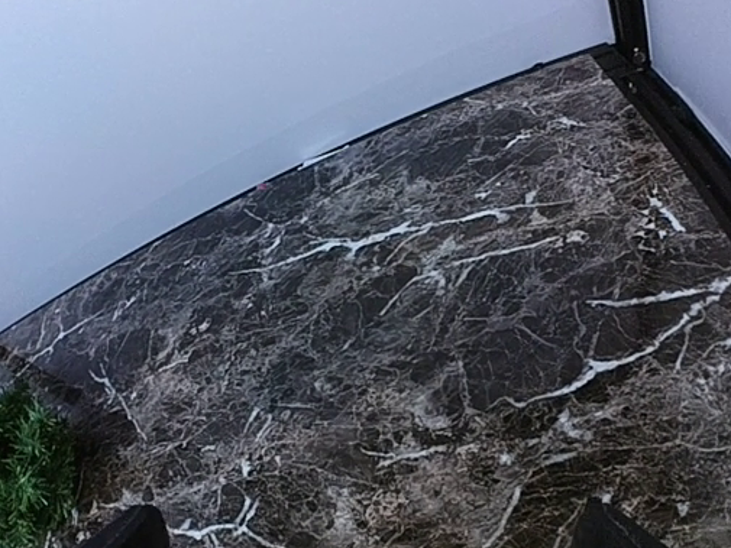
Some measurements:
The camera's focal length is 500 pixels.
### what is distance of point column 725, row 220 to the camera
29.1 cm.

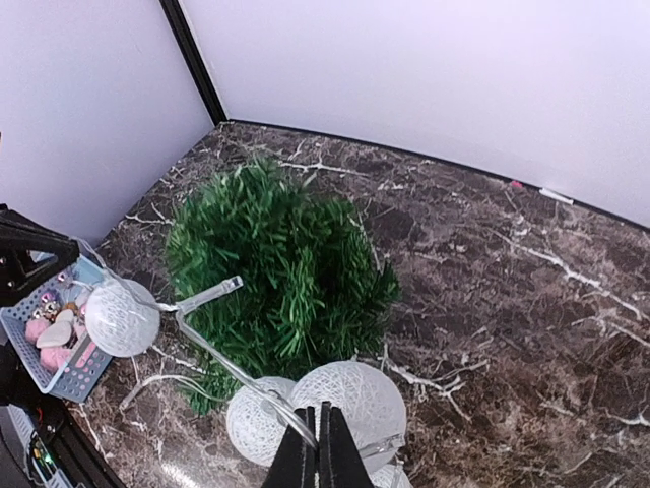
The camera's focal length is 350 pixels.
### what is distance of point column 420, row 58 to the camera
48.9 cm.

